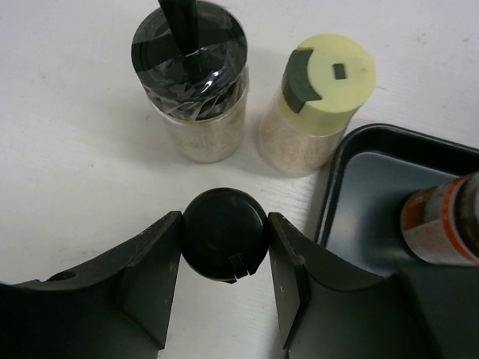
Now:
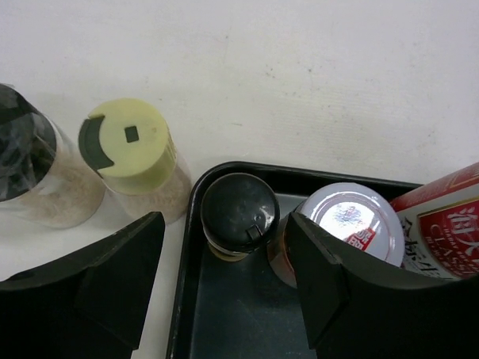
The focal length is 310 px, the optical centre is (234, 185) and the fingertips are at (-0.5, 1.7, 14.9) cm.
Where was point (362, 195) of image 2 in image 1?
out of view
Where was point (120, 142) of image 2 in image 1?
[328, 77]
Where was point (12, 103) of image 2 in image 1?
[226, 25]
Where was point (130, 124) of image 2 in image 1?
[339, 61]
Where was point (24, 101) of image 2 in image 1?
[237, 25]
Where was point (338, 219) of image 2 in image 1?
out of view
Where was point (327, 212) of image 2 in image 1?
out of view
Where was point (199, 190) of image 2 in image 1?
[347, 147]
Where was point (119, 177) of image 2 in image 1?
[324, 112]
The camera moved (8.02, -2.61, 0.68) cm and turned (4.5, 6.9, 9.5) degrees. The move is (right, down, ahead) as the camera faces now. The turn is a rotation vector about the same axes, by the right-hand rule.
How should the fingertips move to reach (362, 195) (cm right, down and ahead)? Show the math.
In image 1: out of view, so can't triangulate
Depth by eye: about 17.6 cm
Right of the camera = (x - centre x) * depth / focal length = (362 - 234) * 17.6 / 310 = 7.3 cm
Down from the camera = (y - centre y) * depth / focal length = (195 - 185) * 17.6 / 310 = 0.6 cm
From the fingertips = (right, down, depth) - fingertips = (7.3, 0.6, 17.6) - (-0.5, 1.7, 14.9) = (7.8, -1.1, 2.7) cm
Between the fingers? no
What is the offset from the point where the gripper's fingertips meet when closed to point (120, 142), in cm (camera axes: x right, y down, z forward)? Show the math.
In image 1: (328, 77)
Lens distortion: small
With the camera's turn undone = (328, 77) rotated by (-4.5, -6.9, -9.5) degrees = (271, 96)
Disparity in x = 271 - 120 = 151 px
Pixels from centre = 271 - 234 = 37 px
Depth = (focal length * move right - pixels from centre * move ahead) / disparity = (310 * 8.02 - 37 * 0.68) / 151 = (2486.2 - 25.16) / 151 = 2461.04 / 151 = 16.3 cm
Right of the camera = (x - centre x) * depth / focal length = (120 - 234) * 16.3 / 310 = -6.0 cm
Down from the camera = (y - centre y) * depth / focal length = (142 - 185) * 16.3 / 310 = -2.3 cm
From the fingertips = (right, down, depth) - fingertips = (-6.0, -2.3, 16.3) - (-0.5, 1.7, 14.9) = (-5.5, -4.0, 1.4) cm
Between the fingers? no
